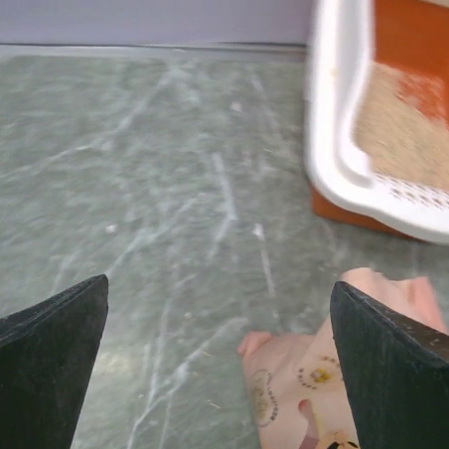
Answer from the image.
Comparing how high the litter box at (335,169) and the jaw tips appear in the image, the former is higher.
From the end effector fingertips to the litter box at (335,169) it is 291 millimetres.
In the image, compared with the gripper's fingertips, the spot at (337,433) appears lower.
